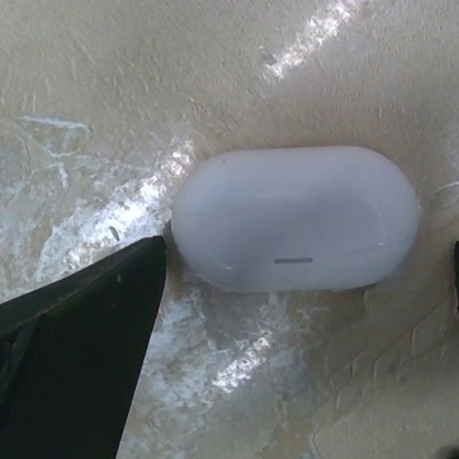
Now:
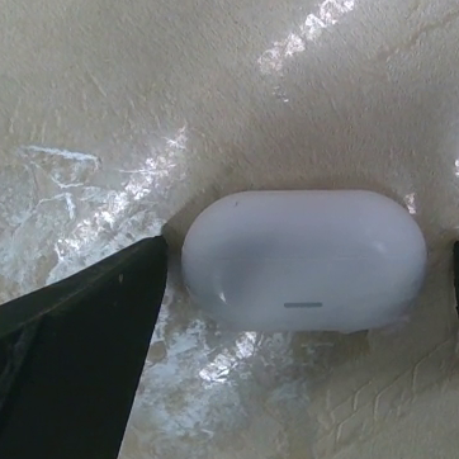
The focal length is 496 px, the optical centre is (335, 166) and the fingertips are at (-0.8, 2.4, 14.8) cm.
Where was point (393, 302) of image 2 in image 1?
[387, 255]
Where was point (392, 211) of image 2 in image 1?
[382, 165]
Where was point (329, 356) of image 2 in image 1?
[325, 322]
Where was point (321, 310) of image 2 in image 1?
[312, 265]
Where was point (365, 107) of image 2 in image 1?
[352, 65]
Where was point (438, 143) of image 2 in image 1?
[427, 100]
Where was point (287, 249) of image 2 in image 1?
[276, 205]
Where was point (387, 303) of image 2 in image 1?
[380, 257]
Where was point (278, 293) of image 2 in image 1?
[268, 250]
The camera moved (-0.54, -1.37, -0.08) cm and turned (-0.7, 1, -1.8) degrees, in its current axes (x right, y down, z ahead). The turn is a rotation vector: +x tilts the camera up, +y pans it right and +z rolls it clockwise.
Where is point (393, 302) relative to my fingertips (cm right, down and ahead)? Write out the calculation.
Match in image 1: (387, 255)
Lens distortion: small
Without the rotation = (387, 255) rotated by (0.7, -1, 1.8) degrees = (375, 250)
Parallax in y = 250 − 302 = -52 px
Pixels from centre = 250 − 166 = 84 px
Depth = (focal length × move down − pixels from centre × move ahead) ÷ parallax = (496 × (-1.37) − 84 × (-0.08)) ÷ (-52) = (-679.52 − (-6.72)) ÷ (-52) = -672.8 ÷ (-52) = 12.9 cm
Right of the camera = (x − centre x) × depth ÷ focal length = (393 − 335) × 12.9 ÷ 496 = 1.5 cm
Down from the camera = (y − centre y) × depth ÷ focal length = (302 − 166) × 12.9 ÷ 496 = 3.5 cm
From the fingertips = (right, down, depth) − fingertips = (1.5, 3.5, 12.9) − (-0.8, 2.4, 14.8) = (2.3, 1.1, -1.9) cm
Is that point where the fingertips would close? maybe
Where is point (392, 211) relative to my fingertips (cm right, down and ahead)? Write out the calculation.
Match in image 1: (382, 165)
Lens distortion: small
Without the rotation = (382, 165) rotated by (0.7, -1, 1.8) degrees = (373, 160)
Parallax in y = 160 − 211 = -51 px
Pixels from centre = 160 − 166 = -6 px
Depth = (focal length × move down − pixels from centre × move ahead) ÷ parallax = (496 × (-1.37) − (-6) × (-0.08)) ÷ (-51) = (-679.52 − 0.48) ÷ (-51) = -680 ÷ (-51) = 13.3 cm
Right of the camera = (x − centre x) × depth ÷ focal length = (392 − 335) × 13.3 ÷ 496 = 1.5 cm
Down from the camera = (y − centre y) × depth ÷ focal length = (211 − 166) × 13.3 ÷ 496 = 1.2 cm
From the fingertips = (right, down, depth) − fingertips = (1.5, 1.2, 13.3) − (-0.8, 2.4, 14.8) = (2.3, -1.2, -1.5) cm
Is that point where the fingertips would close? no
